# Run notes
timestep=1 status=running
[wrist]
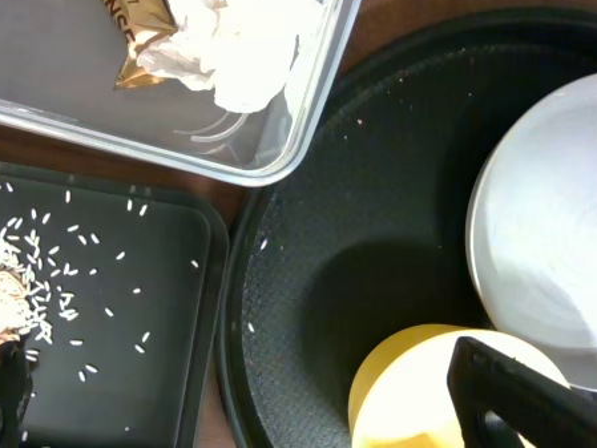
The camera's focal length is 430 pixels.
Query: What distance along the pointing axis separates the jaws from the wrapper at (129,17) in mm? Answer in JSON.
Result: {"estimate_mm": 160}
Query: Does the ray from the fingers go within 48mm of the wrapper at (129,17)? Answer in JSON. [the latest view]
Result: {"estimate": false}
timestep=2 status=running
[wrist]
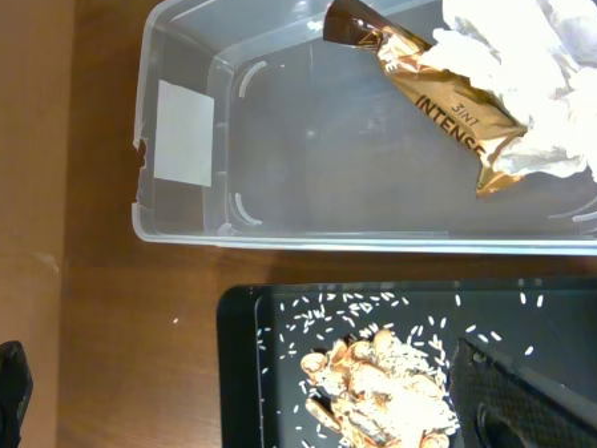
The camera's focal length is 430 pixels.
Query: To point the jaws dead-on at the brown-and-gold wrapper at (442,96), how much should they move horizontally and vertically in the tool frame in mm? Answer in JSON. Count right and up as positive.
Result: {"right_mm": 123, "up_mm": 19}
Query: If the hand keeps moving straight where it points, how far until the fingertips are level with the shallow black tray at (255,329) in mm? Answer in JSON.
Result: {"estimate_mm": 216}
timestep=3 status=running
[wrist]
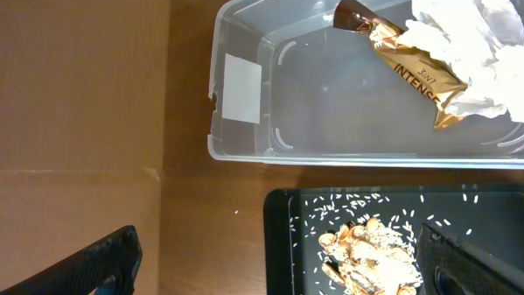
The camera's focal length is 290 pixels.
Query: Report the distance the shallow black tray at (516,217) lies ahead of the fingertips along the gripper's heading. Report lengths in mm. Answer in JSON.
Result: {"estimate_mm": 109}
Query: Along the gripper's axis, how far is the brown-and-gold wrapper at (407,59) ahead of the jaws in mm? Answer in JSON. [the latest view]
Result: {"estimate_mm": 203}
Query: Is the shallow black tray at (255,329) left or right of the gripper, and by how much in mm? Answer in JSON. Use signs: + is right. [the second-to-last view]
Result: {"right_mm": 11}
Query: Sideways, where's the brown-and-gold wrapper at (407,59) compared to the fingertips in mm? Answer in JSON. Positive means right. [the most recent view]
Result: {"right_mm": 120}
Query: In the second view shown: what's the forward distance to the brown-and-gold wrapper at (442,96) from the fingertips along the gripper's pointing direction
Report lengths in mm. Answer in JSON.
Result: {"estimate_mm": 198}
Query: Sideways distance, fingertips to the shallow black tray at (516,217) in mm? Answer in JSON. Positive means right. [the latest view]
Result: {"right_mm": 194}
